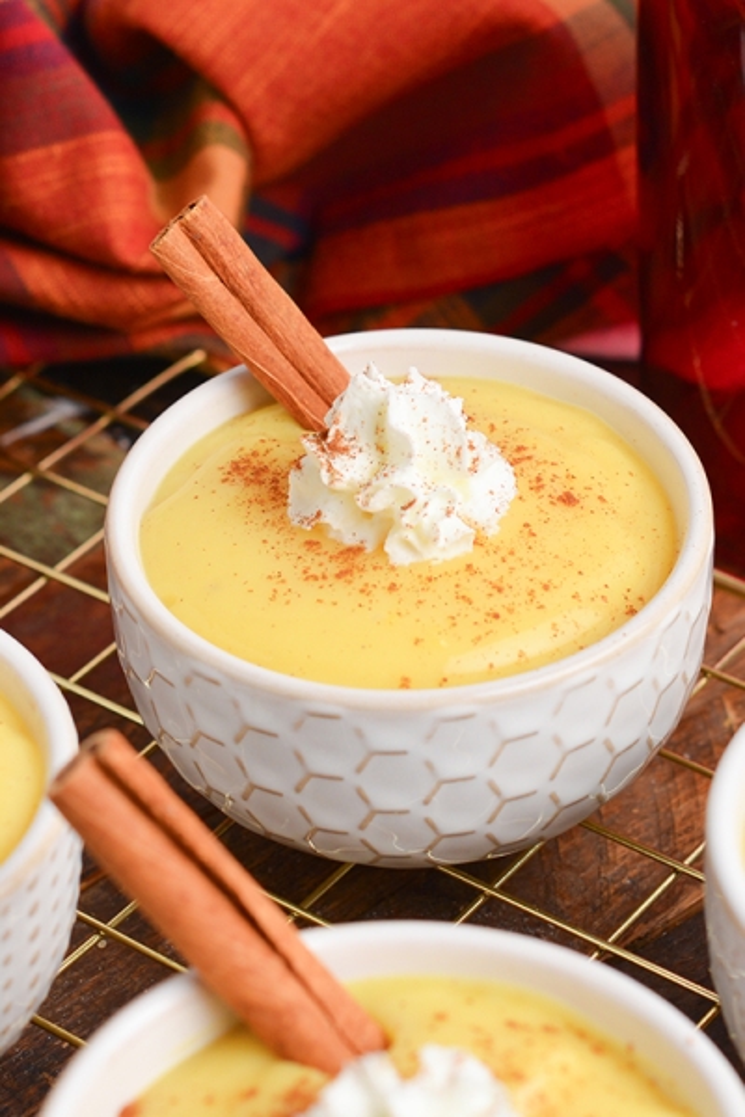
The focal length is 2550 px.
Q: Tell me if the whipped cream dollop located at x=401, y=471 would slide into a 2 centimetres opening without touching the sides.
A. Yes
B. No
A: B.
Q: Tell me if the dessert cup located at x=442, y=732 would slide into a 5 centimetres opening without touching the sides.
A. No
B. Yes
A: A.
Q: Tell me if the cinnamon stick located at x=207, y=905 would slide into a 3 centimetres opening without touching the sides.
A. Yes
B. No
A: A.
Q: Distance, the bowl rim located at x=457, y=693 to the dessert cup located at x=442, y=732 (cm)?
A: 0.7 centimetres
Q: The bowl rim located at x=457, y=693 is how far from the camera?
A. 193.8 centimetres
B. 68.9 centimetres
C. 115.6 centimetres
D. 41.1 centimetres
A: D.
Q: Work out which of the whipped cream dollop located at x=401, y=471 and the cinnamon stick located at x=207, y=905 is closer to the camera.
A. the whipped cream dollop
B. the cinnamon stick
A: B.
